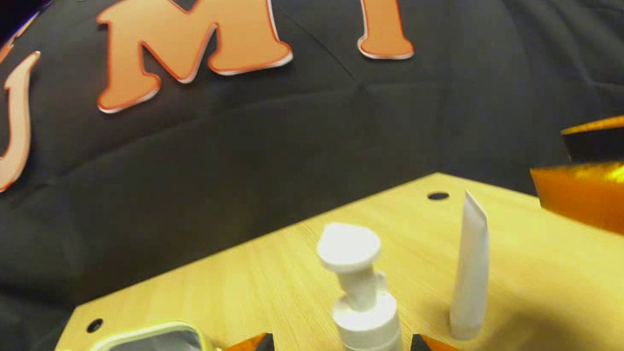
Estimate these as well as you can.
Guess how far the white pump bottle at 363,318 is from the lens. 12.7 centimeters
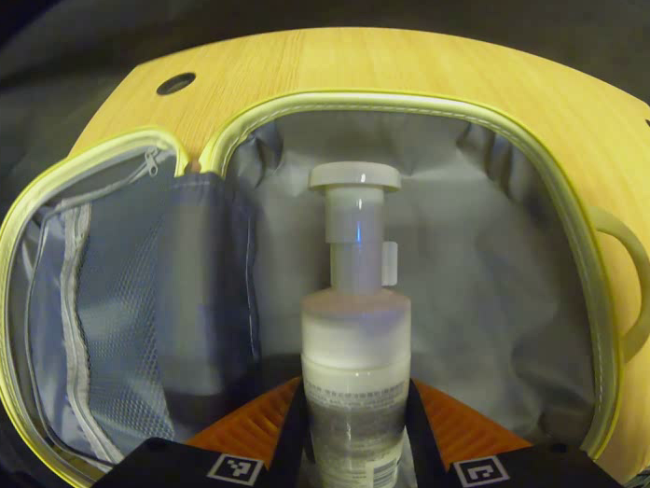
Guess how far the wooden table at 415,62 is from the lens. 29.7 centimeters
